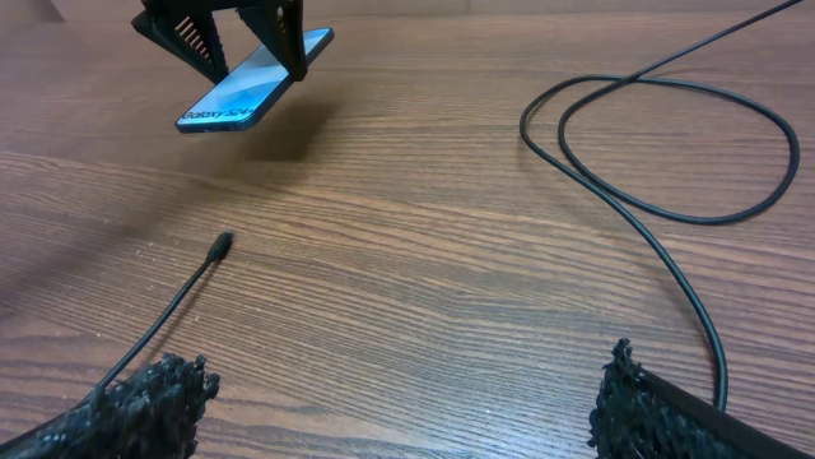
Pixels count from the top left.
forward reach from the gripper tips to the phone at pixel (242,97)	25.6 centimetres.
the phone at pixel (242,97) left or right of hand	Left.
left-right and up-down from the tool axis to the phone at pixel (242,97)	Left by 12.6 centimetres, up by 3.1 centimetres.
